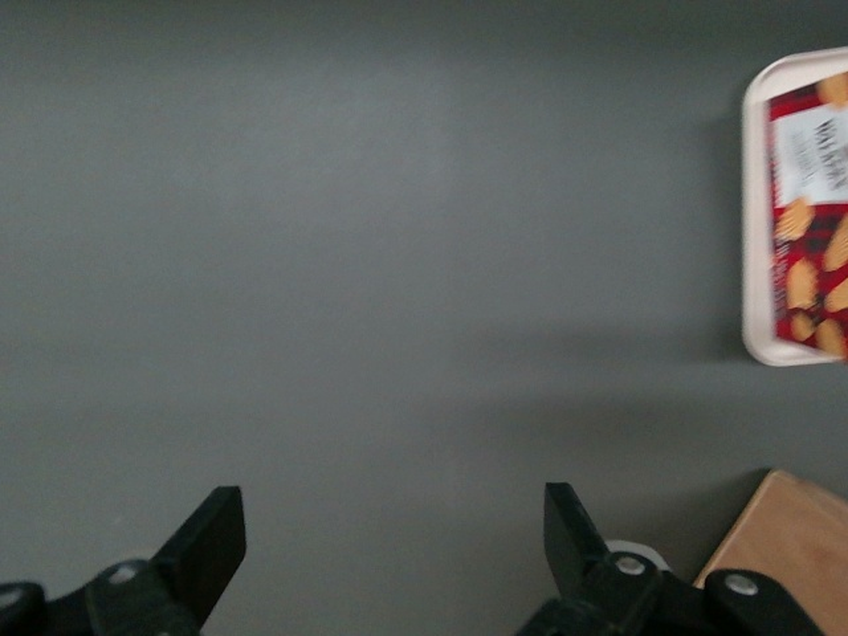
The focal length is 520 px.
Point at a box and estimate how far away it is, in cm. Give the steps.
Location: (811, 225)
Edges: (795, 54), (795, 365)
Span in the image = 365 - 54 = 311 px
True span ≈ 27.4 cm
Distance from the camera = focal length × true span / span in the image = 520 × 27.4 / 311 = 45.8 cm
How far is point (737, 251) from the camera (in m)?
0.470
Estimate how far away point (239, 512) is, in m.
0.148
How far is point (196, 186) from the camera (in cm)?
50.0
